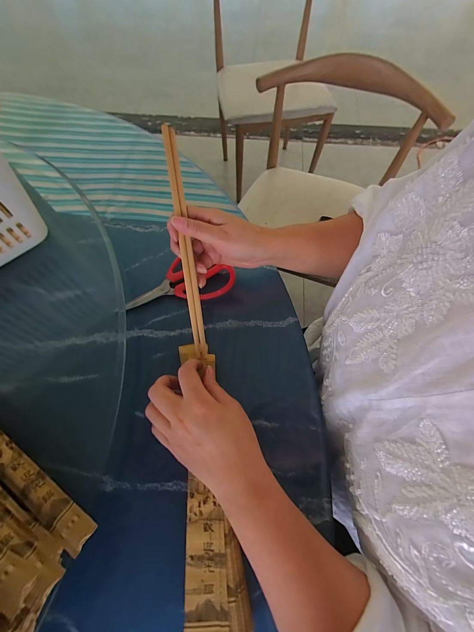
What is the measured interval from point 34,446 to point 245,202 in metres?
0.822

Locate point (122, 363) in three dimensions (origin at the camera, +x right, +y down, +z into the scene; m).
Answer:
(-0.145, 0.060, 0.348)

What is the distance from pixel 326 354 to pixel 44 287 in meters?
0.424

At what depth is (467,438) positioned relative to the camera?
0.175 m

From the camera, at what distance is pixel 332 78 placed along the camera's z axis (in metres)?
0.753

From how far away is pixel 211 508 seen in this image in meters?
0.266

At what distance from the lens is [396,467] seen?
21.1 centimetres

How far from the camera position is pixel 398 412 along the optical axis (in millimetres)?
218

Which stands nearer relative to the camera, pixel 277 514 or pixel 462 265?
pixel 462 265

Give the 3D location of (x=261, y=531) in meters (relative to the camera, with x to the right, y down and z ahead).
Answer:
(0.019, 0.170, 0.216)

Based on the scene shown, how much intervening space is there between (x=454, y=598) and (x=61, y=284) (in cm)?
54.0

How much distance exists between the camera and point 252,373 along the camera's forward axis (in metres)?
0.654

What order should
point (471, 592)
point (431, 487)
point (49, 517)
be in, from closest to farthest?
point (471, 592) → point (431, 487) → point (49, 517)

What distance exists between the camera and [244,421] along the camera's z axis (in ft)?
0.875

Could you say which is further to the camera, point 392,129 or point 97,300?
point 392,129

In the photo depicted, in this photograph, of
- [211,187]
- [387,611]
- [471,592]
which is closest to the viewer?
[471,592]

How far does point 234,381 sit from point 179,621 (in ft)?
1.340

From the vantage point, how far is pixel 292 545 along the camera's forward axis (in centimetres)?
21.4

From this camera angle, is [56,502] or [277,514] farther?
[56,502]

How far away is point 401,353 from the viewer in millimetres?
215

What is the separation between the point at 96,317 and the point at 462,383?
55.1cm

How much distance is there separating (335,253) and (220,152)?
5.587ft

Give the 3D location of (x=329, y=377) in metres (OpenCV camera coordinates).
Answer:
(0.101, 0.067, 0.300)
